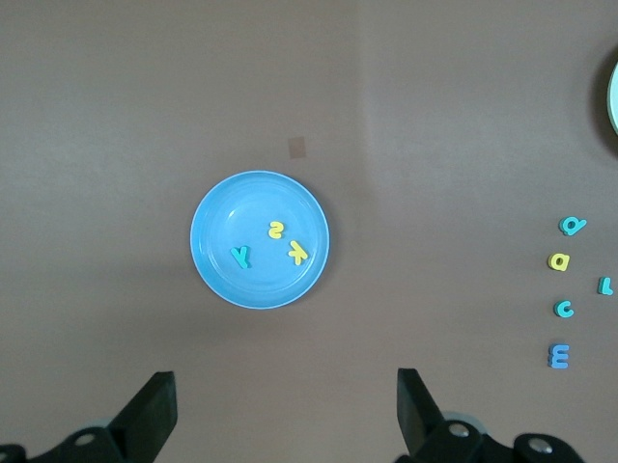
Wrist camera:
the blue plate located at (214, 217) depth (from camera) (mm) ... 540
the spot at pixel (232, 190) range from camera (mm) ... 536
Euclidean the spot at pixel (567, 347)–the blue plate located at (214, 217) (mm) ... 557
